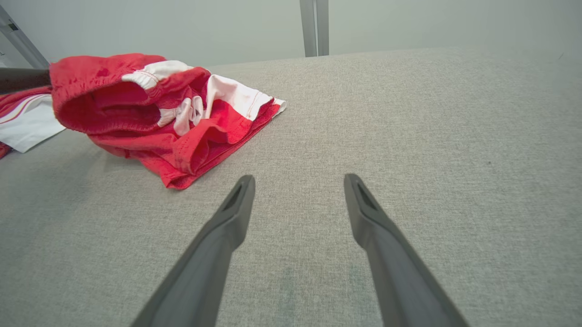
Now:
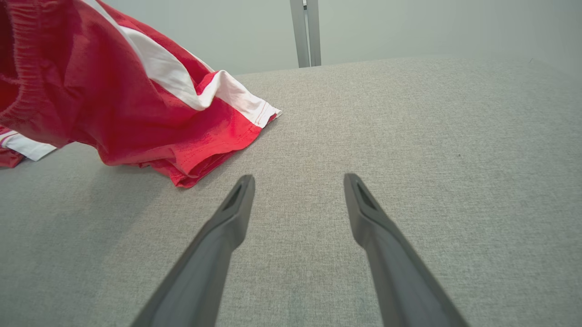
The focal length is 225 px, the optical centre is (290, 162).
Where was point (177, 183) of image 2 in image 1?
[168, 184]
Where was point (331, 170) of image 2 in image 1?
[343, 176]
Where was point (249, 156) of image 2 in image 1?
[250, 155]
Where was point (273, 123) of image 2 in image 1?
[277, 118]
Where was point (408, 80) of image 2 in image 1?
[427, 74]
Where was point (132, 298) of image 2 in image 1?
[116, 315]
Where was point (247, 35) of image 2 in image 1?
[251, 21]
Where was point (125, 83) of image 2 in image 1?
moved
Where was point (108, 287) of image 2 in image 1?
[91, 301]
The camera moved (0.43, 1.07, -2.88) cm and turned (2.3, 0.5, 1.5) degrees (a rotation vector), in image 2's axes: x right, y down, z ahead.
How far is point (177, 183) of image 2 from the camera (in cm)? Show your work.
Same point in image 1: (168, 184)
Lens distortion: small
Corrected for the turn = (168, 184) rotated by (-2.3, -0.5, -1.5) degrees = (166, 197)
Shift in y = 197 - 183 = 14 px
Pixels from centre = 197 - 162 = 35 px
Depth = (focal length · move down - pixels from centre · move ahead) / shift = (225 · 1.07 - 35 · (-2.88)) / 14 = (240.75 - (-100.8)) / 14 = 341.55 / 14 = 24.4 cm
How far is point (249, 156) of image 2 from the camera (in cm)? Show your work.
Same point in image 1: (250, 155)
Lens distortion: small
Corrected for the turn = (250, 155) rotated by (-2.3, -0.5, -1.5) degrees = (248, 165)
Shift in y = 165 - 156 = 9 px, too small to triangulate
Depth by eye ≈ 26.9 cm
